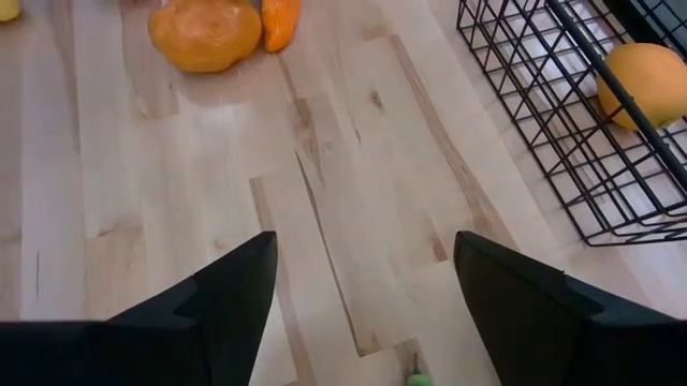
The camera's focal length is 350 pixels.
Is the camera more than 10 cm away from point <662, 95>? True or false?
true

